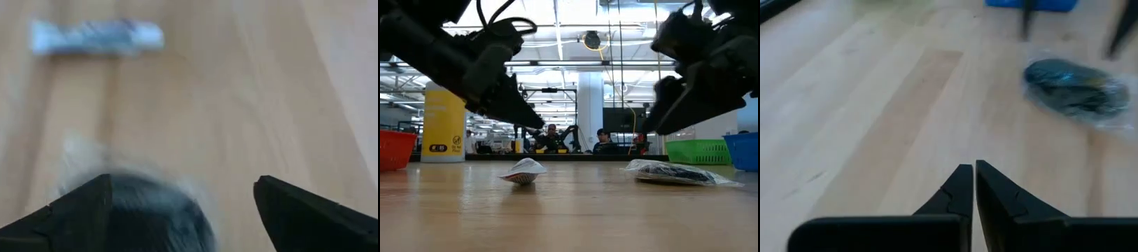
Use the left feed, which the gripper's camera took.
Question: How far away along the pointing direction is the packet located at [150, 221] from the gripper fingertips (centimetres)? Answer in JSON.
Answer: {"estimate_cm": 2.3}

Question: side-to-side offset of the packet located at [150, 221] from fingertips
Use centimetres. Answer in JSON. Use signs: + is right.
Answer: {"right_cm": -1.5}

